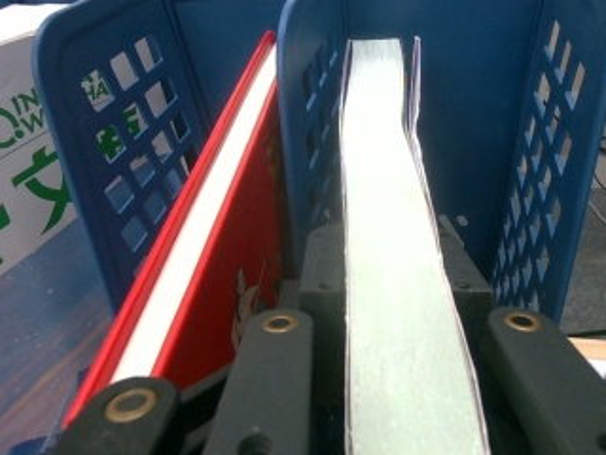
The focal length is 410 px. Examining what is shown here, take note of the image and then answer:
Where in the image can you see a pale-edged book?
(394, 236)

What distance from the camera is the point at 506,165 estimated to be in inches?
7.95

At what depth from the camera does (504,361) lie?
60 millimetres

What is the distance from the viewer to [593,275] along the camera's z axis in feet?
3.67

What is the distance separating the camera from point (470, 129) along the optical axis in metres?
0.20

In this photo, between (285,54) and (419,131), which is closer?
(285,54)

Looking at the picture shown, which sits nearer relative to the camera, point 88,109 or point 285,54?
point 285,54

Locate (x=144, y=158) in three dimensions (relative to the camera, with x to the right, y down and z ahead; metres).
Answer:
(-0.072, -0.032, 0.195)

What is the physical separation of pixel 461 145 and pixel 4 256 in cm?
21.2

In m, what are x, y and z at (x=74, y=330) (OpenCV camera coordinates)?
(-0.112, 0.051, 0.213)

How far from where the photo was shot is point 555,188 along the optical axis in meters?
0.12

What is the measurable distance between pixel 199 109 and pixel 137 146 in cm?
4.9

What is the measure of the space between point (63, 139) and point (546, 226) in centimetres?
16.9

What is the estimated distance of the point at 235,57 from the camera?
0.20 meters

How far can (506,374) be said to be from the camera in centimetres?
6.0

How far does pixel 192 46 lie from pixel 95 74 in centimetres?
5.5

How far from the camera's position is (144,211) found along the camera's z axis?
18.9cm

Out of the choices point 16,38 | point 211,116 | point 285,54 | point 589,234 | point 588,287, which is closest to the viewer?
point 285,54
